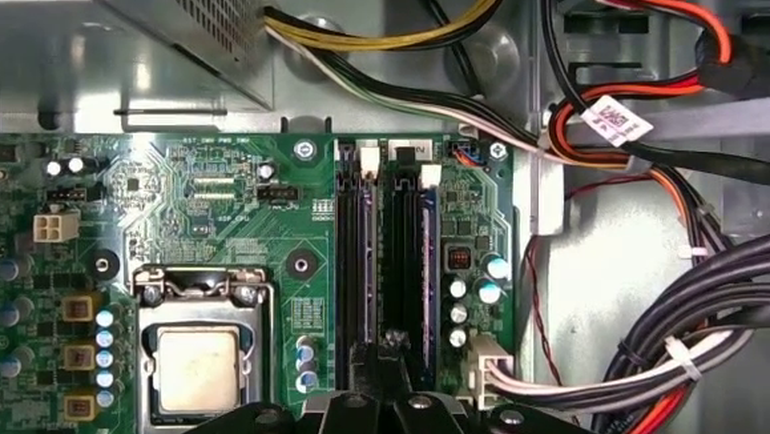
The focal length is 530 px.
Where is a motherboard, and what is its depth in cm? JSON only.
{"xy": [125, 288], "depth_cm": 19.7}
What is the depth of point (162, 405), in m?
0.193
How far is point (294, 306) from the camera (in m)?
0.199
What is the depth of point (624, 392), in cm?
14.9
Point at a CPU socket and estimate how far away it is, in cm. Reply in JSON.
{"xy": [205, 321], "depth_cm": 19.5}
